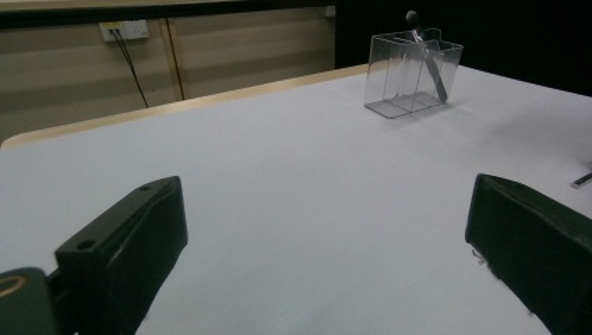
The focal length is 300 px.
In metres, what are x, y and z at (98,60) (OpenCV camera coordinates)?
(-0.817, -0.443, 1.240)

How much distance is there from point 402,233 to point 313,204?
80 millimetres

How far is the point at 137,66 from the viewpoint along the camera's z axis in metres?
1.34

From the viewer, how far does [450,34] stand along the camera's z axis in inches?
44.37

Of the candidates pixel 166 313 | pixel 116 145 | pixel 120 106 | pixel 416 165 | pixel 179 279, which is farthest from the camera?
pixel 120 106

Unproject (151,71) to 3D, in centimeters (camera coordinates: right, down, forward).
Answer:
(-66.5, -44.1, 138.5)

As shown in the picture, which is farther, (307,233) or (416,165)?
(416,165)

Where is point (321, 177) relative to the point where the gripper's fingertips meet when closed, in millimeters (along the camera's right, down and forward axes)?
(16, 3, 196)

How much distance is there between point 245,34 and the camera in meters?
1.55

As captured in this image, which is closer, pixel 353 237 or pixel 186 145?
pixel 353 237

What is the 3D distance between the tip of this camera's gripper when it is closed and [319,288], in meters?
0.12

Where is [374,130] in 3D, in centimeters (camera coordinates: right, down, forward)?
(10.3, -4.9, 39.6)

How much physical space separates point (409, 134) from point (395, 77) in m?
0.08

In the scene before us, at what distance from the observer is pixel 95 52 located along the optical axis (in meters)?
1.22

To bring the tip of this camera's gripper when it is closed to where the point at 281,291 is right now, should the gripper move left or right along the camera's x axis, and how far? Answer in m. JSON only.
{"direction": "left", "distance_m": 0.020}

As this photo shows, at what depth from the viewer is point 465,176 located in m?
0.31

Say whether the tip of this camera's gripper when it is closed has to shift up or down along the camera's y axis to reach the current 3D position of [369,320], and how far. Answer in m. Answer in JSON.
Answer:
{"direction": "down", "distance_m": 0.087}

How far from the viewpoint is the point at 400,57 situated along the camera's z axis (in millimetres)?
380

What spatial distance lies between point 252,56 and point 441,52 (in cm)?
137.7

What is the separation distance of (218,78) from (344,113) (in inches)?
51.47

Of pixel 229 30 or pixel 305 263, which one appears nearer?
pixel 305 263

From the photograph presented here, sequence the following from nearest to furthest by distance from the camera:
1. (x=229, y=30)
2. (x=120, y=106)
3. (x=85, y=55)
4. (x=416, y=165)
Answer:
(x=416, y=165) < (x=85, y=55) < (x=120, y=106) < (x=229, y=30)

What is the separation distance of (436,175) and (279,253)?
0.618 ft

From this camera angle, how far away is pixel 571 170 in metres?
0.32

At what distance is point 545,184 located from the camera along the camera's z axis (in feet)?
0.98

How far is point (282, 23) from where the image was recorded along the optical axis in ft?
5.38

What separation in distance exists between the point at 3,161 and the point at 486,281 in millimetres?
478
